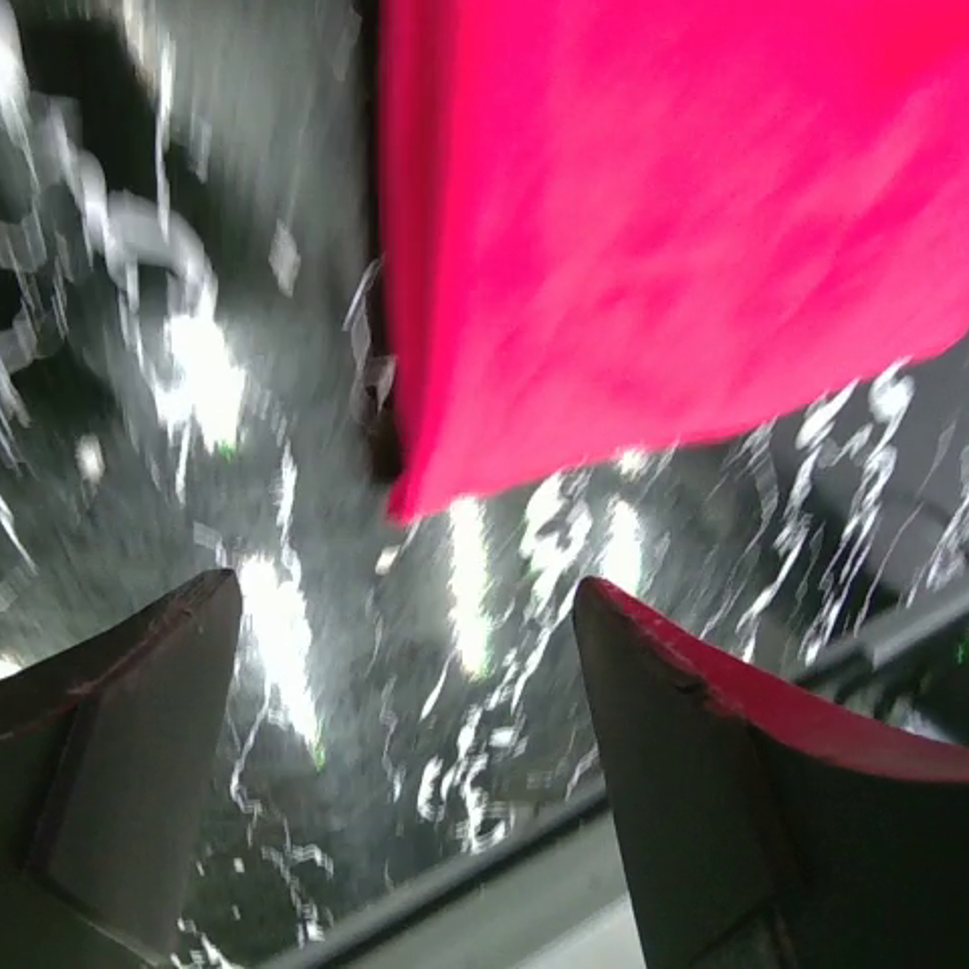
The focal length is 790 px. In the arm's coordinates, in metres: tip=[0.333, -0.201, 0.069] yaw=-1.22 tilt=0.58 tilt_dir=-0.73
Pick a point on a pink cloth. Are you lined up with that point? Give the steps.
Pink cloth: at (677, 217)
Where the gripper would land: (286, 449)
Offset right in the image ~ 0.094 m
Offset up in the image ~ 0.050 m
Image right, in the arm's axes = (cos(yaw), sin(yaw)) = (cos(-1.22), sin(-1.22)) = (0.344, -0.939)
Image up, in the arm's axes = (-sin(yaw), cos(yaw)) = (0.939, 0.344)
Move = offset right * image right + offset up * image up = 0.094 * (0.344, -0.939) + 0.050 * (0.939, 0.344) = (0.079, -0.071) m
New position = tip + move = (0.333, -0.201) + (0.079, -0.071) = (0.412, -0.272) m
Length of the move = sqrt(0.079**2 + (-0.071)**2) = 0.106 m
Lined up (within 0.02 m)? 0.106 >= 0.02, so no
